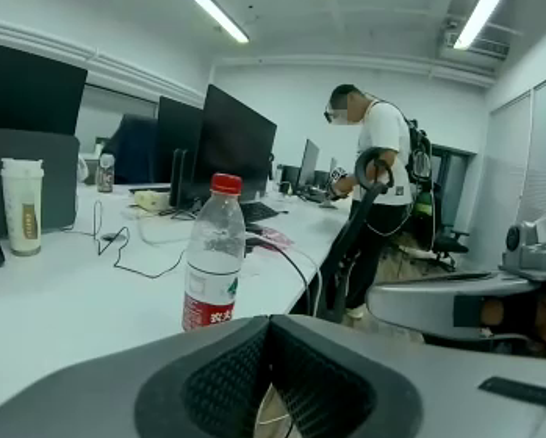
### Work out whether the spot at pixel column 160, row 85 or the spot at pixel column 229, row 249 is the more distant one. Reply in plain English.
The spot at pixel column 160, row 85 lies farther out.

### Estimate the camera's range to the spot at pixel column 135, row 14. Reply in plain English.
It's about 2.23 m away.

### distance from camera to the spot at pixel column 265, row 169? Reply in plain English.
Approximately 1.21 m.

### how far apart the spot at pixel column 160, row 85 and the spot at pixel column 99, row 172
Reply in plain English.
Looks like 2.85 m.

